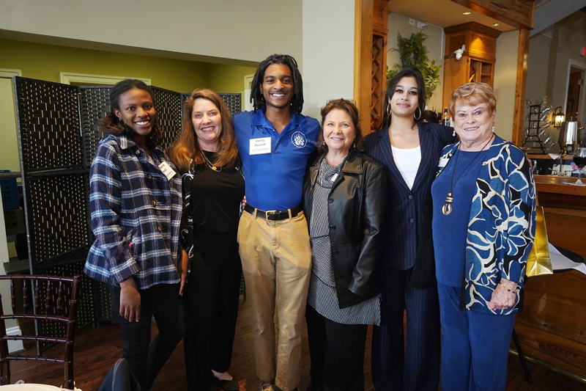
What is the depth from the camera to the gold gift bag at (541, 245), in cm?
160.3
